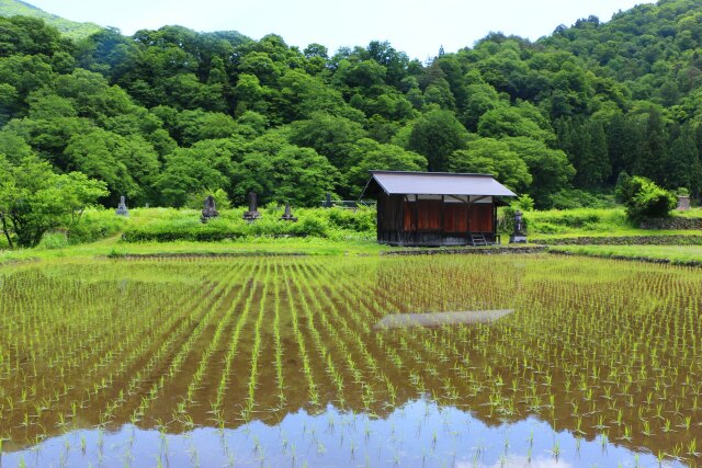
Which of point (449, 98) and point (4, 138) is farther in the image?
point (449, 98)

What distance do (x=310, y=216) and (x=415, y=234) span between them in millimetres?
5243

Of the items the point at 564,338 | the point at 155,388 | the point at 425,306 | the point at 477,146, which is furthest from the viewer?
the point at 477,146

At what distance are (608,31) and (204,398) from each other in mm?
86335

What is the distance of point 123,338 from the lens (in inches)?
258

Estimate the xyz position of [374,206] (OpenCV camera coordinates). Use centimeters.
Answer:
(128, -149, 2789)

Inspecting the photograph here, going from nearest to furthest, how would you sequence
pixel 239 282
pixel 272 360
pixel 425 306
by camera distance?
1. pixel 272 360
2. pixel 425 306
3. pixel 239 282

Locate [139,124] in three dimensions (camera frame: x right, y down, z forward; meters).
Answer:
(-17.07, -8.87, 41.47)

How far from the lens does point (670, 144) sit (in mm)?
42281

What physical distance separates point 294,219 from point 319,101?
28281 mm

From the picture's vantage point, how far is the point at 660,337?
6676 millimetres

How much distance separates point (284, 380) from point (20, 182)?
17.0m

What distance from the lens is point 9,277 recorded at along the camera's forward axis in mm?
12219

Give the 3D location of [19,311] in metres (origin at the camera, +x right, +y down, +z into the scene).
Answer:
(-5.35, 1.26, 8.27)

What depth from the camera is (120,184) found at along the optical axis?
34.3 meters

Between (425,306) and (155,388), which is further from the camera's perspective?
(425,306)

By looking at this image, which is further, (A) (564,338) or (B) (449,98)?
(B) (449,98)

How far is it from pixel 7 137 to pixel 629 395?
124ft

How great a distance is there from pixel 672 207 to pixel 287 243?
20.5 meters

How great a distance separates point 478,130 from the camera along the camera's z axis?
4747 centimetres

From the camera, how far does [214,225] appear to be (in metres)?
21.6

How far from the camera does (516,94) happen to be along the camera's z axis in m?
60.4

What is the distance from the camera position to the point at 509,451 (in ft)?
11.8
